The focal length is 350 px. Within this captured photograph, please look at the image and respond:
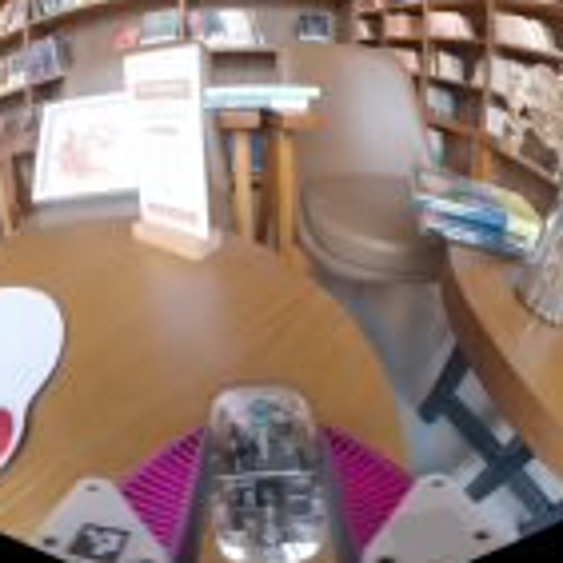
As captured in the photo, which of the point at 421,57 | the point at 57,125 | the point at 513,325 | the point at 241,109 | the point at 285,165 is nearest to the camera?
the point at 513,325

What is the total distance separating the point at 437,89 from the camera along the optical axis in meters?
2.347

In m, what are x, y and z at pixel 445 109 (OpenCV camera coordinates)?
(1.371, -1.442, 2.424)

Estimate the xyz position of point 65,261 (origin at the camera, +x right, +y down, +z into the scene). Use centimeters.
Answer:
(-25.4, -2.7, 35.7)

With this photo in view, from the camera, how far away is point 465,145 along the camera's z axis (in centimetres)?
231.7

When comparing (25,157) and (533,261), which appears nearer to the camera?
(533,261)

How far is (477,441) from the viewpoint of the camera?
66.3 cm

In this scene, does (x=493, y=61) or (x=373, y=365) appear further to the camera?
(x=493, y=61)

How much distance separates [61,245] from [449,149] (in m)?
2.891

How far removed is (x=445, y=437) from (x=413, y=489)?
823 mm

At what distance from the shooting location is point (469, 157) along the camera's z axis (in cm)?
229.6

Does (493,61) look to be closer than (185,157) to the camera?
No

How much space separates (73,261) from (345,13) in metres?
1.966

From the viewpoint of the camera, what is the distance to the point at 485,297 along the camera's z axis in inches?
13.21

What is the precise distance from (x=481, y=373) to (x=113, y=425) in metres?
0.324

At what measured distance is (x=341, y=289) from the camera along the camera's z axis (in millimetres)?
1247

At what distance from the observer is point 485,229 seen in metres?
0.421

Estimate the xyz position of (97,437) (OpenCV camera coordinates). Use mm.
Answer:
(-120, 101, 189)

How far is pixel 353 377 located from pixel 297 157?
2.589 ft

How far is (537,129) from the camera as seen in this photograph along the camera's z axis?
0.677ft

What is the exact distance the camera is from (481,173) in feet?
2.838

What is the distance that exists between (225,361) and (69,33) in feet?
7.367

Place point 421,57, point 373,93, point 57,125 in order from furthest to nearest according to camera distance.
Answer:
point 421,57 > point 373,93 > point 57,125
